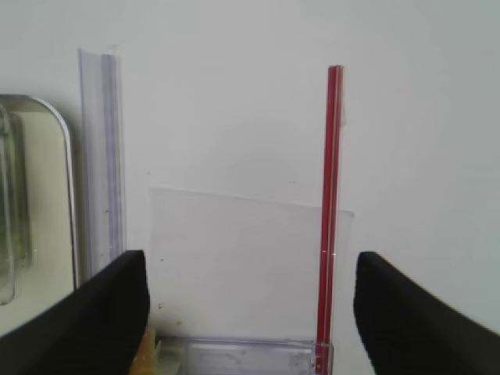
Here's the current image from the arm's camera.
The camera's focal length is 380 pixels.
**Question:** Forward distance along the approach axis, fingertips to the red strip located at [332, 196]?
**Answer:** approximately 16.5 cm

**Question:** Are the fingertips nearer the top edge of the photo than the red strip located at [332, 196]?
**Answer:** no

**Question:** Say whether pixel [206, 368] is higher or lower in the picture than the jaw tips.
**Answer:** lower

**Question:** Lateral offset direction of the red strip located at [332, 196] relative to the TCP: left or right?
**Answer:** right

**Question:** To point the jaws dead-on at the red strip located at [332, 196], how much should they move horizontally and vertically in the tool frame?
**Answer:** right 6.2 cm; down 4.7 cm

